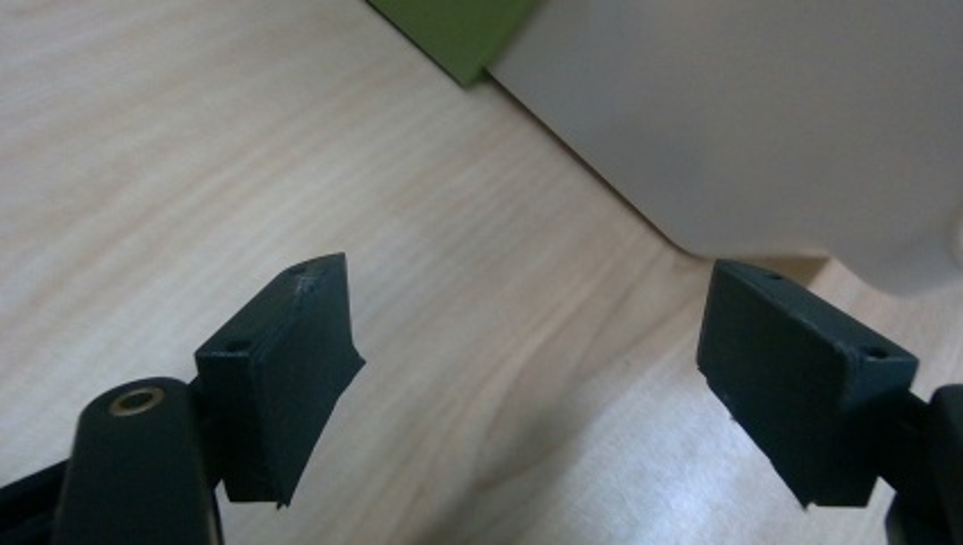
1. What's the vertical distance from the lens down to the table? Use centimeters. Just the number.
13.1
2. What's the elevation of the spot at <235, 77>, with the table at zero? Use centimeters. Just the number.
0.0
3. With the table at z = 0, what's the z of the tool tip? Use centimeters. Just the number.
2.8
